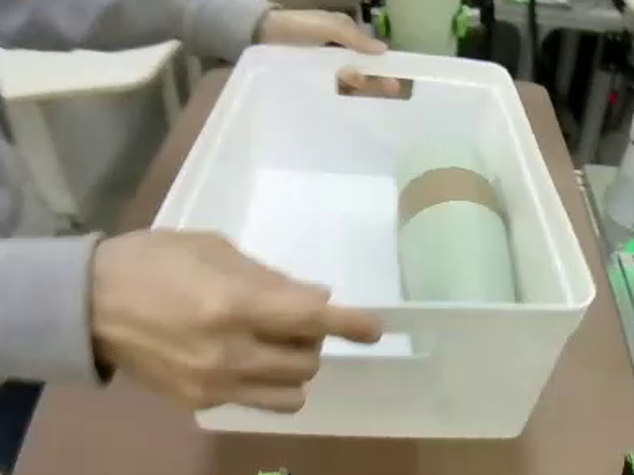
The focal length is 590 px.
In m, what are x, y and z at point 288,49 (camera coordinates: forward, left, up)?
(0.555, 0.030, 0.181)

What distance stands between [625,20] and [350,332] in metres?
1.90

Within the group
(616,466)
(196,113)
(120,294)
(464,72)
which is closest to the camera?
(120,294)

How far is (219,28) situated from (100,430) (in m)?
0.41

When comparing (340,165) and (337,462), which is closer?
(337,462)

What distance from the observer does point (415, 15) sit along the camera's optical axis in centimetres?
59.6

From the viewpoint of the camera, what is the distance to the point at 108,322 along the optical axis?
27.6cm

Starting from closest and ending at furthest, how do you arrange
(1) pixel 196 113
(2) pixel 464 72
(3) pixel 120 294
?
(3) pixel 120 294 → (2) pixel 464 72 → (1) pixel 196 113

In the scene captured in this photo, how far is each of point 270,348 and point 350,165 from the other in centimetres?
35.7

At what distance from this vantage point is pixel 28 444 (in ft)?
1.66

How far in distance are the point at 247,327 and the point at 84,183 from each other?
6.835ft

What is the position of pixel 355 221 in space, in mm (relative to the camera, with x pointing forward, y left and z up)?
(560, -36, 16)

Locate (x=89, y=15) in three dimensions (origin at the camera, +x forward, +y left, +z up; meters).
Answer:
(0.547, 0.234, 0.226)

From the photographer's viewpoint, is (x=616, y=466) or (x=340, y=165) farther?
(x=340, y=165)

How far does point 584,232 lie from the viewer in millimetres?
687

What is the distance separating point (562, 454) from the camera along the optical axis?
466mm

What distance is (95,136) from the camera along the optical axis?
2.21 metres

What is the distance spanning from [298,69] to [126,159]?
2126 millimetres

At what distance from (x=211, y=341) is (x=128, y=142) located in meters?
2.40

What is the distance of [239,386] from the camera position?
0.923ft

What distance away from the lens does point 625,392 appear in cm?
50.9

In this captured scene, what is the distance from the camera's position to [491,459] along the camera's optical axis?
0.47 metres
